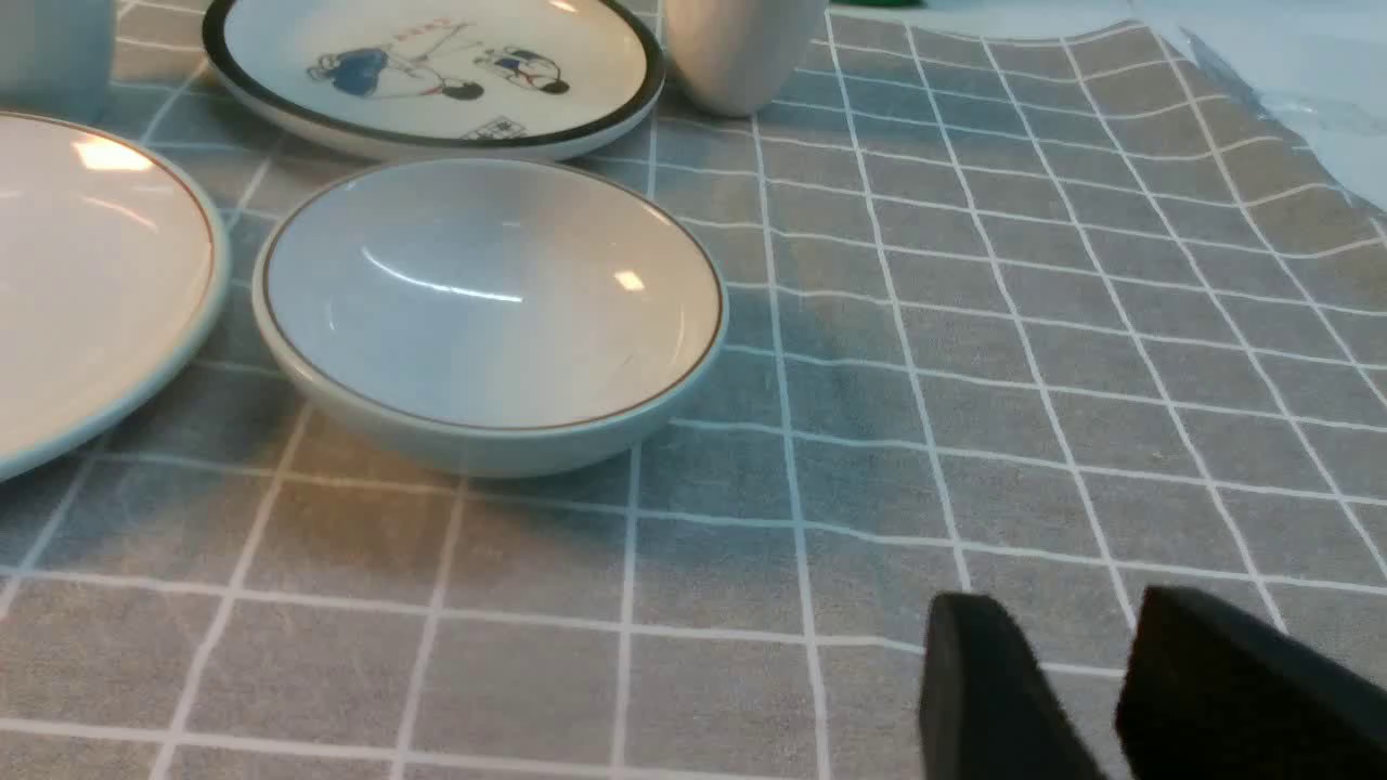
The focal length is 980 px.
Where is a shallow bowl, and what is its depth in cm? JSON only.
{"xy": [488, 303], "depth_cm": 32.5}
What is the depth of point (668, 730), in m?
0.237
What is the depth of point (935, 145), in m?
0.477
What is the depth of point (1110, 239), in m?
0.438
